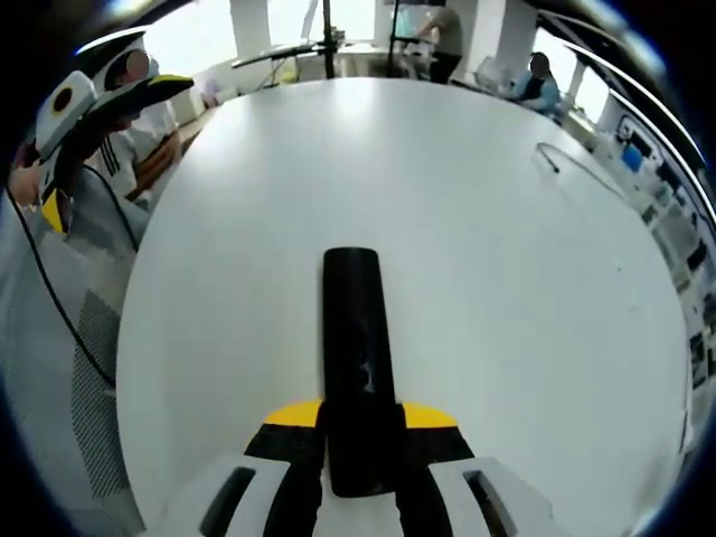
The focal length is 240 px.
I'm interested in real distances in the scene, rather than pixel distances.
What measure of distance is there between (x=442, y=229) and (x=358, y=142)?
0.526 ft

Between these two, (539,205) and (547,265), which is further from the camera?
(539,205)

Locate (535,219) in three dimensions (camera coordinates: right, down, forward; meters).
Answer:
(0.196, -0.076, 0.202)

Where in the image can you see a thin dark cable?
(548, 159)

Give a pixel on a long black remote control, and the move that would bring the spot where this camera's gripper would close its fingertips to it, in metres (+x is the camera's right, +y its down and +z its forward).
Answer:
(358, 336), offset (-0.012, -0.030, -0.007)

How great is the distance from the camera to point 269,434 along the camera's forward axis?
0.07 m

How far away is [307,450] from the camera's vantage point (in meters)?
0.07

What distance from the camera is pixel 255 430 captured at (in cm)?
11.2

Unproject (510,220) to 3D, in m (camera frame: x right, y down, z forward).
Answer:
(0.153, -0.067, 0.197)

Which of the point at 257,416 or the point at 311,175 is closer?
the point at 257,416

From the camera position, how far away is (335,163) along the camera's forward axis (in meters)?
0.23

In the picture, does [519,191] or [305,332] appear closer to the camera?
[305,332]

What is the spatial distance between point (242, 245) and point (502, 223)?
0.24m

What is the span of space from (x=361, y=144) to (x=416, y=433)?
28.5 centimetres

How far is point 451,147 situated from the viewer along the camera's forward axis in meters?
0.26

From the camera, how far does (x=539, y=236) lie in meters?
0.19

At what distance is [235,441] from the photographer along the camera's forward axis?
10.7 centimetres

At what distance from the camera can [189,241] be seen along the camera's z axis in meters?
0.18

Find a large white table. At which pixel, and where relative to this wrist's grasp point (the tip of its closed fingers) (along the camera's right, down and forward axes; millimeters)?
(470,234), offset (84, -101, 56)

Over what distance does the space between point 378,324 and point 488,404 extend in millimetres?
90
